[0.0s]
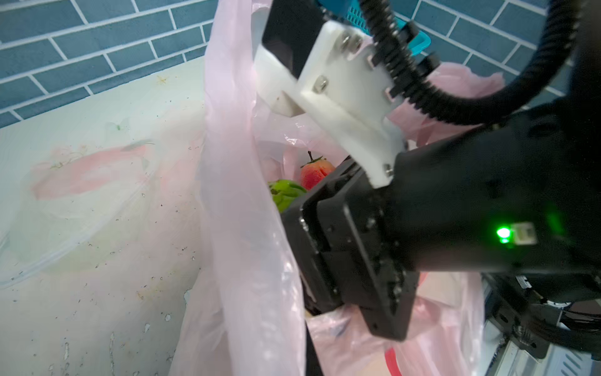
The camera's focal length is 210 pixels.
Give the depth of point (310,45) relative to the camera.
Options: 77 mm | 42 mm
77 mm
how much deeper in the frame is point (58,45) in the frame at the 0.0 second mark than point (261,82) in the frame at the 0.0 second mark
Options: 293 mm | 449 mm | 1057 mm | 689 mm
293 mm
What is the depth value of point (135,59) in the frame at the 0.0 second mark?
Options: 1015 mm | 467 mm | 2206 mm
467 mm
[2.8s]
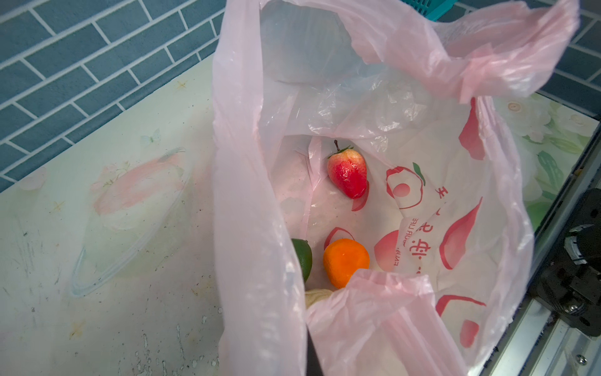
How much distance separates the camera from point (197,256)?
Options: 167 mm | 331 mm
331 mm
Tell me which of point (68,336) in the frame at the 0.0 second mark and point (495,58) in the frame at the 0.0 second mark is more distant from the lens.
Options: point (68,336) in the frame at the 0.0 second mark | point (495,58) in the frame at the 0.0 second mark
point (495,58) in the frame at the 0.0 second mark
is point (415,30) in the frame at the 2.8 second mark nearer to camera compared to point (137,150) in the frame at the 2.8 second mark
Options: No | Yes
Yes
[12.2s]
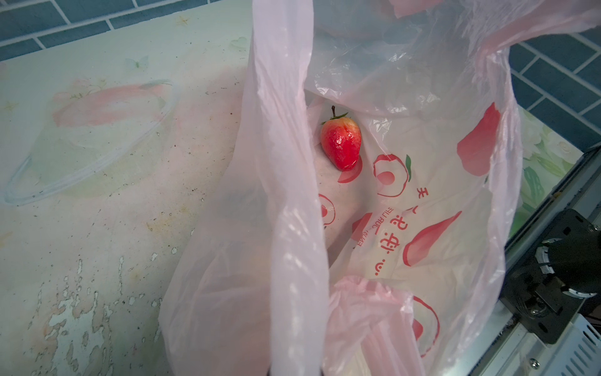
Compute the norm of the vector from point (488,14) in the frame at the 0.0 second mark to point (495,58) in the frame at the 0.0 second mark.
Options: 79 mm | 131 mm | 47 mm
79 mm
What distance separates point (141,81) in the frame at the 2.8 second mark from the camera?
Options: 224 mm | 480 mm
480 mm
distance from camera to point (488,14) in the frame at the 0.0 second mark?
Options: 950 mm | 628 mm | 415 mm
415 mm
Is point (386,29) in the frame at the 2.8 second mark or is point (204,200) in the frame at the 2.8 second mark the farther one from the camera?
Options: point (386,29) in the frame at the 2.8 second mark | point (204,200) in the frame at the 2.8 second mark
point (204,200) in the frame at the 2.8 second mark
